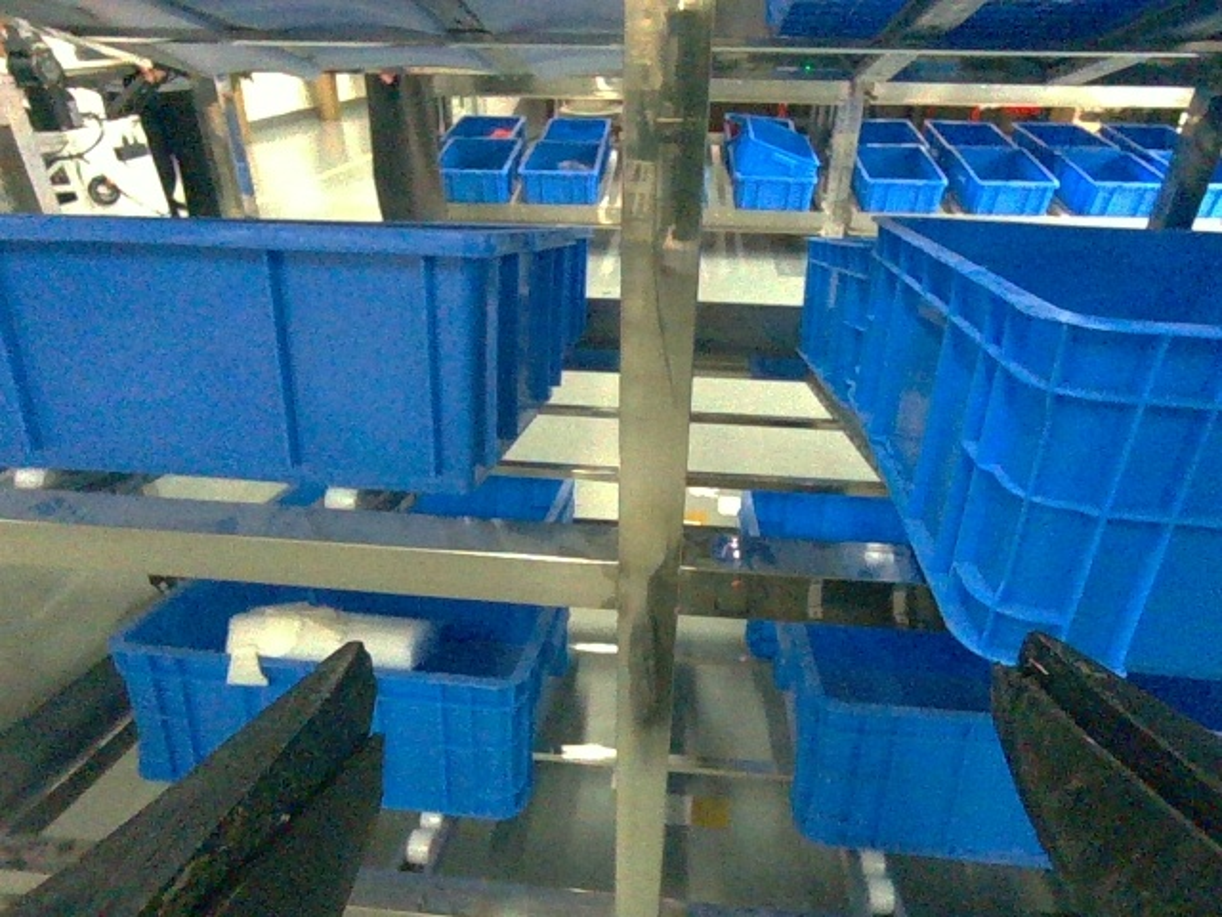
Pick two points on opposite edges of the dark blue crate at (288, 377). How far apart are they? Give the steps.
Actual size: about 17.3 cm
Endpoints: (285, 480), (293, 222)
Size in the image = sqrt((293 - 285)^2 + (480 - 222)^2) = 258 px
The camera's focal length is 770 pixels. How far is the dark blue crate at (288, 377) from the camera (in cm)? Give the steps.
Depth = focal length * actual size / size in the image = 770 * 17.3 / 258 = 51.6 cm
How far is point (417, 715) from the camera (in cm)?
74.0
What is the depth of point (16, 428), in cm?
53.5
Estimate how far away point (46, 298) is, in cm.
49.5
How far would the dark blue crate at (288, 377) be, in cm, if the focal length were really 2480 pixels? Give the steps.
Depth = focal length * actual size / size in the image = 2480 * 17.3 / 258 = 166.3 cm
